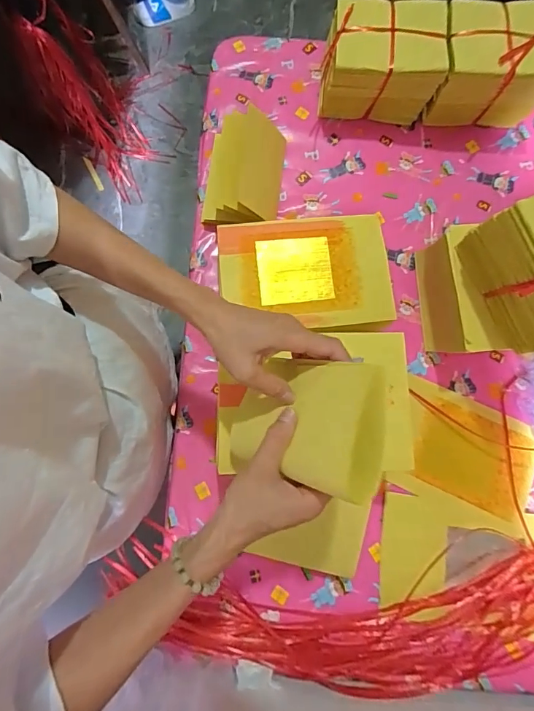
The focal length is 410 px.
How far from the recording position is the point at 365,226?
1.863 ft

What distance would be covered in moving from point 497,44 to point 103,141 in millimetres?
1231

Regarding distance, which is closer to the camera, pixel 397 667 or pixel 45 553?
pixel 45 553

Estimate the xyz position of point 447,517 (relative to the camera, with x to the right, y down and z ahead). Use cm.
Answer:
(24.9, 21.8, 63.3)

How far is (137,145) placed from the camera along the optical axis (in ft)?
4.471

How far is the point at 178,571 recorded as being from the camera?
0.353m

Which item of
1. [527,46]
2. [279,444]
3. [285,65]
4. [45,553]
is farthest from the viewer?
[285,65]

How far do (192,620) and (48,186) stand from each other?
0.559 meters

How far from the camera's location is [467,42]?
549mm

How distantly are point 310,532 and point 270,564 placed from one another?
0.298ft

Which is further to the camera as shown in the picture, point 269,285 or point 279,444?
point 269,285

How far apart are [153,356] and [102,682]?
317 mm

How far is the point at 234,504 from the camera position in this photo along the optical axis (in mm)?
364

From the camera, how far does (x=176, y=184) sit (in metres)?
1.389

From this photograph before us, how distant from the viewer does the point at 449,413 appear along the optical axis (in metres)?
0.646

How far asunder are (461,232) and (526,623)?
1.729ft

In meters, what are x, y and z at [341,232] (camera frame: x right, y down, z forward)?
(0.102, -0.180, 0.567)

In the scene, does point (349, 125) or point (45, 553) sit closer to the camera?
point (45, 553)

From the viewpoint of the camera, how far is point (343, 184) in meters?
0.653

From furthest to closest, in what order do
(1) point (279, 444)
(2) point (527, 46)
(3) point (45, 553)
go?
(2) point (527, 46)
(1) point (279, 444)
(3) point (45, 553)

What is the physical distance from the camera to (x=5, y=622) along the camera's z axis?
0.241m

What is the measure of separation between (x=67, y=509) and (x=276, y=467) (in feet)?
0.545

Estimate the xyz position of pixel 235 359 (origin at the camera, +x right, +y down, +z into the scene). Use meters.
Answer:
(-0.030, 0.000, 0.365)
